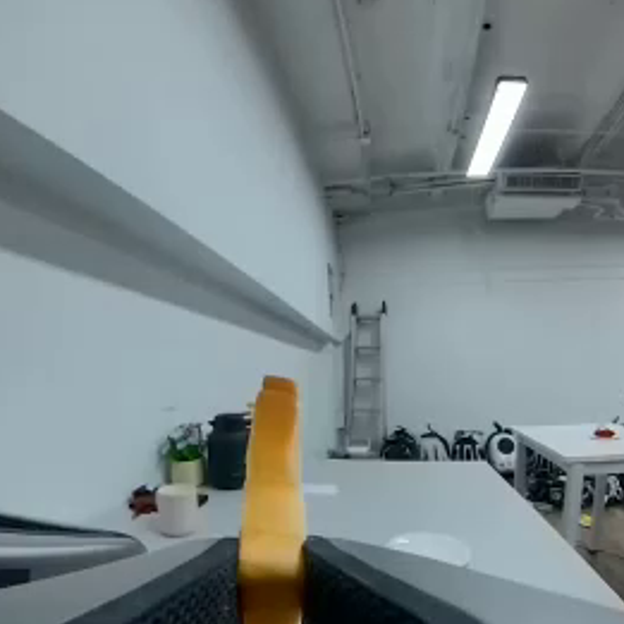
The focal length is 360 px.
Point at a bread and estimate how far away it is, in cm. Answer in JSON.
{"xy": [271, 498], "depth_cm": 11.1}
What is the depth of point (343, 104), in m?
2.367
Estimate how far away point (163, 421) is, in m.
1.021
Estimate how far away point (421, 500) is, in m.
0.834
